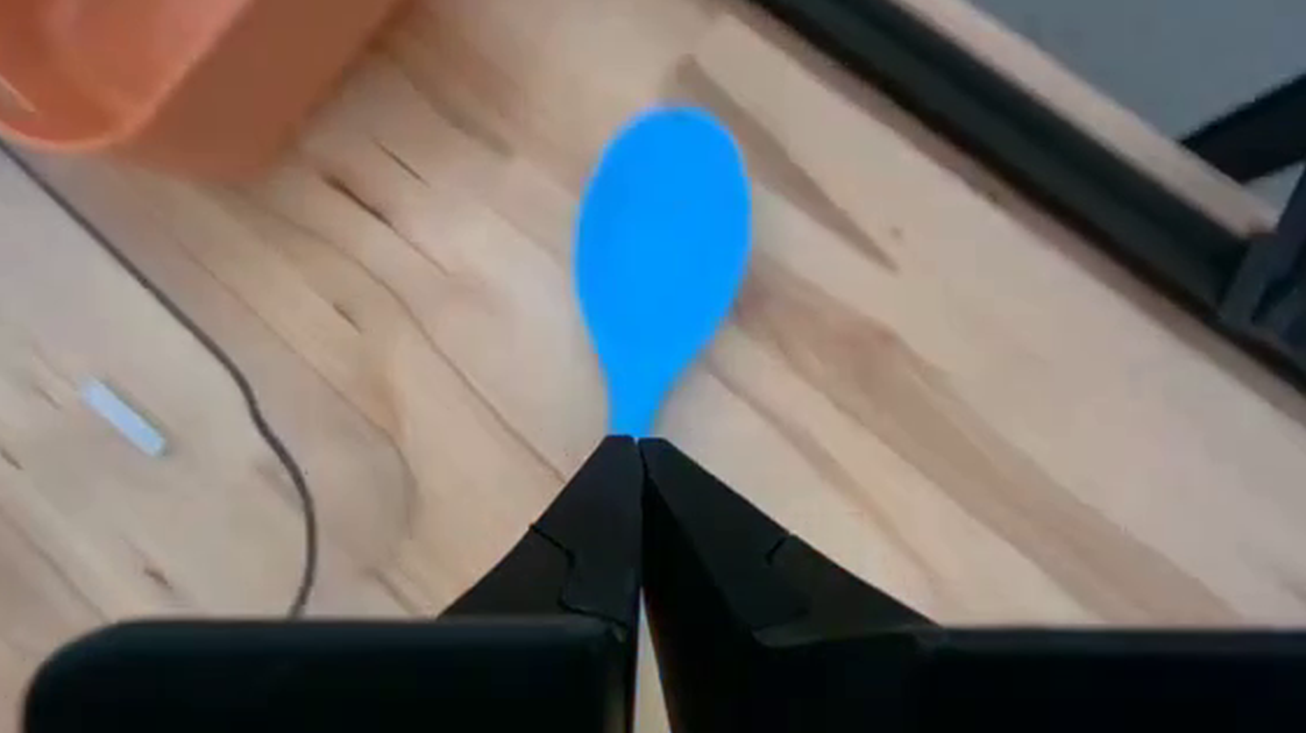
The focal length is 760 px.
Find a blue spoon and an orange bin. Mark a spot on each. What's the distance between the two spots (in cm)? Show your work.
Blue spoon: at (666, 210), depth ≈ 25.8 cm
Orange bin: at (143, 36), depth ≈ 29.9 cm
Difference in the image plane ≈ 21.6 cm
Depth difference = 29.9 - 25.8 = 4.1 cm
Straight-line distance = √(difference in the image plane² + depth difference²) = √(21.6² + 4.1²) = 22.0 cm
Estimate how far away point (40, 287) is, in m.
0.294
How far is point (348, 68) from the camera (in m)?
0.289
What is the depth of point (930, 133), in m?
0.264
